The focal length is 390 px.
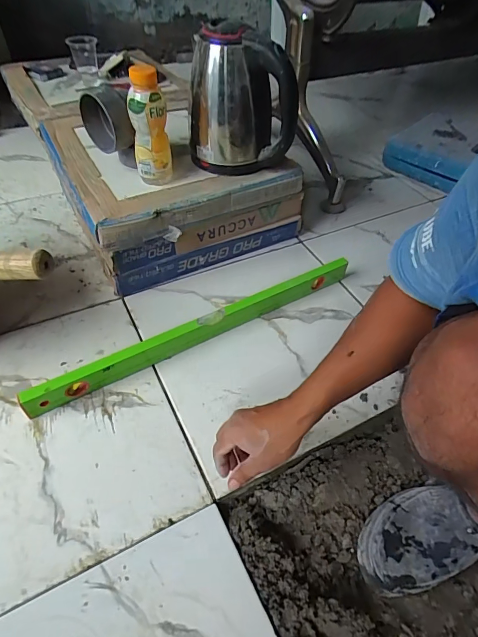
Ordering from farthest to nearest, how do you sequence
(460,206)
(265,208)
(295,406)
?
(265,208) → (295,406) → (460,206)

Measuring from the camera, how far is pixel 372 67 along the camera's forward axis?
981 mm

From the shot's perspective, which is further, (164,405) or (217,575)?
(164,405)

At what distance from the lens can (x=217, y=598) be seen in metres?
0.44

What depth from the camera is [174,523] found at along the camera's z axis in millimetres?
487

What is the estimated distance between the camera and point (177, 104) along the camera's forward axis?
0.95 meters

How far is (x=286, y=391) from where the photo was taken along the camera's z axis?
0.62 metres

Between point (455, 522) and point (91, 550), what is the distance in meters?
0.45

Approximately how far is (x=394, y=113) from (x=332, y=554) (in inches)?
64.87

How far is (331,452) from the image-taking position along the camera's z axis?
0.58 metres

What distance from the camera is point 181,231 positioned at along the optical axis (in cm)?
70.5

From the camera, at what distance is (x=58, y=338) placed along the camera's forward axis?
0.67m

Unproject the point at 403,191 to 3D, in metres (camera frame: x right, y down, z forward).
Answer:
(0.428, -0.333, 1.025)

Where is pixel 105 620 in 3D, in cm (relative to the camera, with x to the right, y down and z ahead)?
(-14.2, 32.3, 42.0)

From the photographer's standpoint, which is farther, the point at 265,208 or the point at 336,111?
the point at 336,111

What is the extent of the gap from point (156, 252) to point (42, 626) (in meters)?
0.54

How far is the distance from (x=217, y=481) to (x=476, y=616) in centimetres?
35.0

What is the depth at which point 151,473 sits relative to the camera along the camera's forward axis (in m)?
0.53

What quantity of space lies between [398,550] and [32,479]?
47.5 centimetres

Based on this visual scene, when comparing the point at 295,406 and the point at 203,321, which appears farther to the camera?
the point at 203,321

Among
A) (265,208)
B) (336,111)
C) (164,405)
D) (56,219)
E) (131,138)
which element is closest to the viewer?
(164,405)

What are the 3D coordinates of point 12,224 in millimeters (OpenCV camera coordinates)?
(-506, -210, 877)

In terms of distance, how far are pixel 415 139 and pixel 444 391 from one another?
1.04 metres
